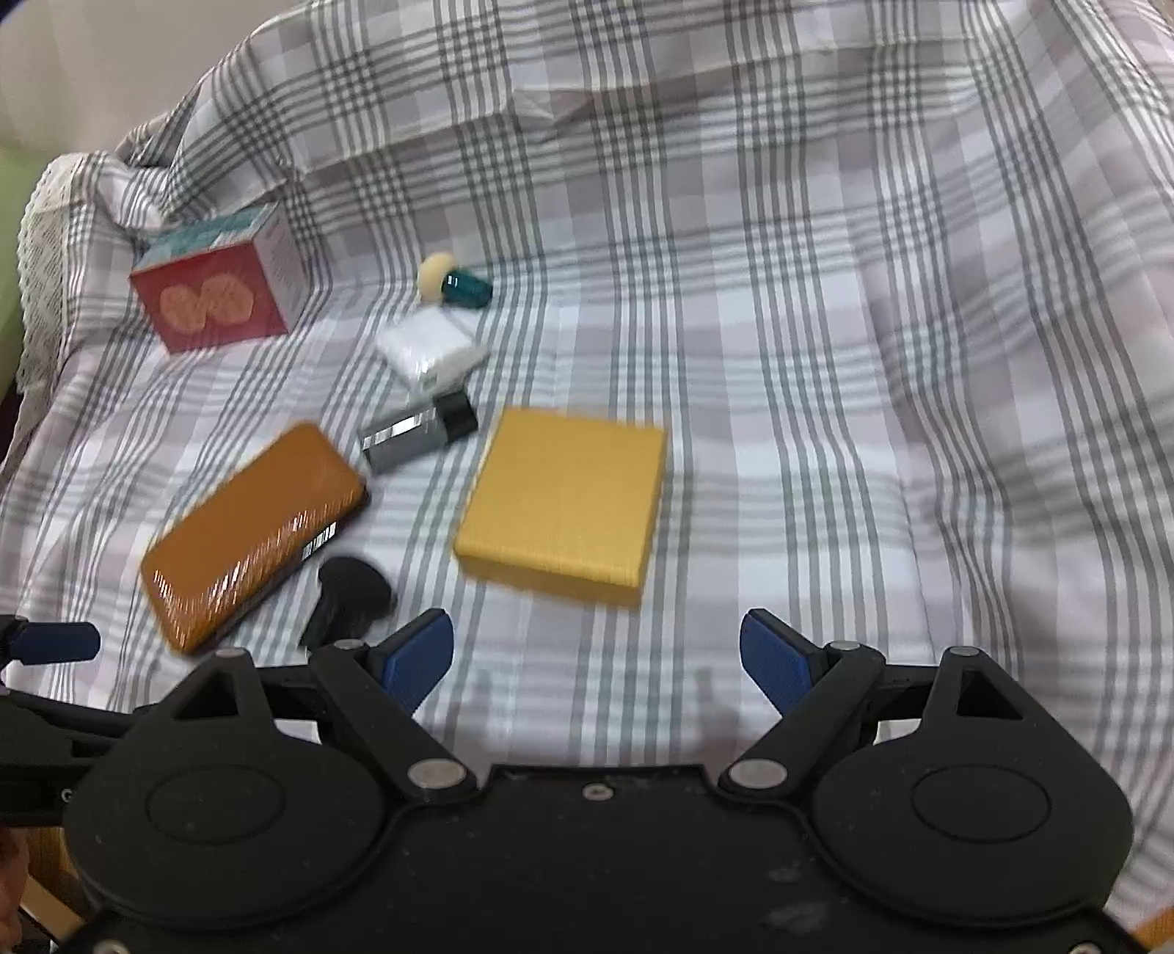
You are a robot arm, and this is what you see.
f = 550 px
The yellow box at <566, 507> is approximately 8.7cm in width.
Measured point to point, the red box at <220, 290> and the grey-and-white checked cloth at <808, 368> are 43.3cm apart.
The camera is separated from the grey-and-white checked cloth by 32.7cm.
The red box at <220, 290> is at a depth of 33.0cm.
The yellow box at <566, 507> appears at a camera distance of 24.5cm.
